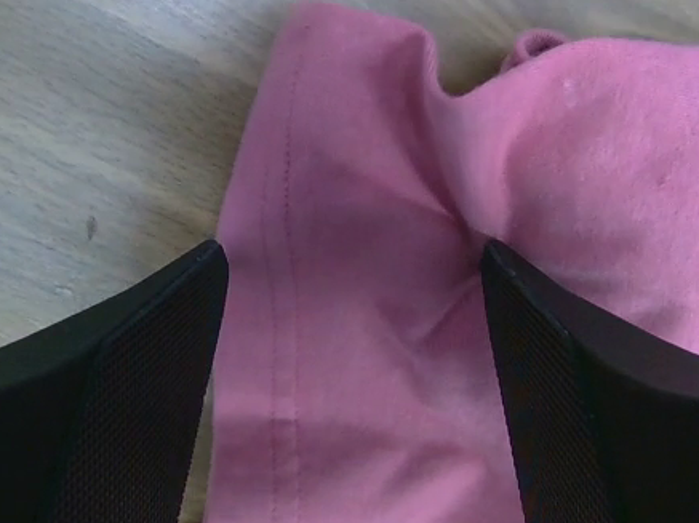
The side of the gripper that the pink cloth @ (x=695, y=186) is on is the right.
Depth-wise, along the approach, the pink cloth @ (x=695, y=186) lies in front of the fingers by two centimetres.
